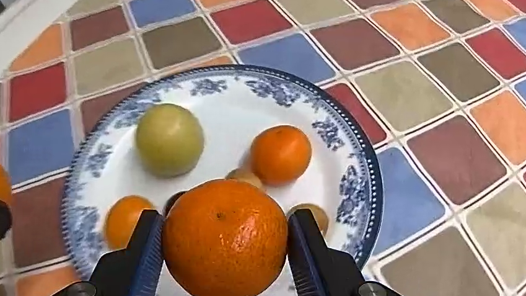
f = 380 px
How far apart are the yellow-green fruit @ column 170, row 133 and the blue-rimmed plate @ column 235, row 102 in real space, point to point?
0.076 meters.
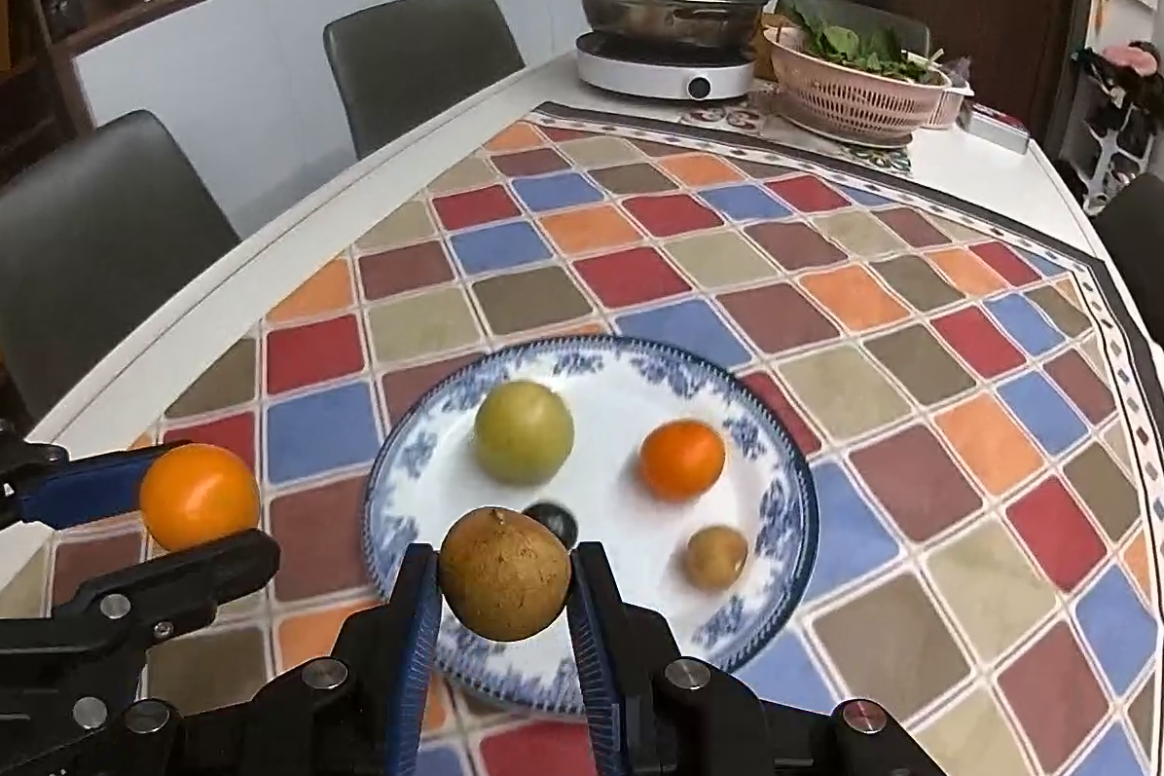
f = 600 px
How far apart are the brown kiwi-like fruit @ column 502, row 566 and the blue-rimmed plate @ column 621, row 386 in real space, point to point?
0.238 meters.
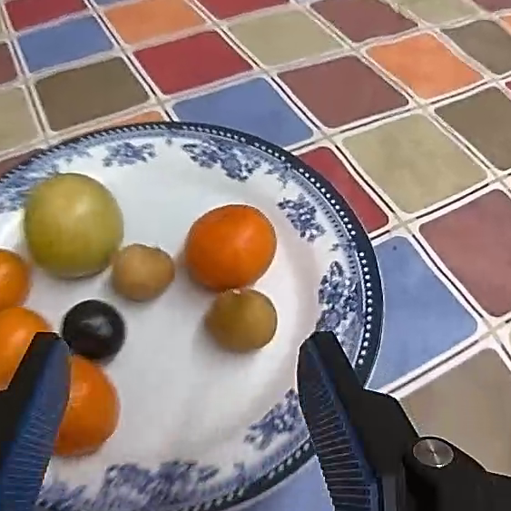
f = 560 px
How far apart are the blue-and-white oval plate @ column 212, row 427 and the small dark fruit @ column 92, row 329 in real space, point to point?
0.064 meters.
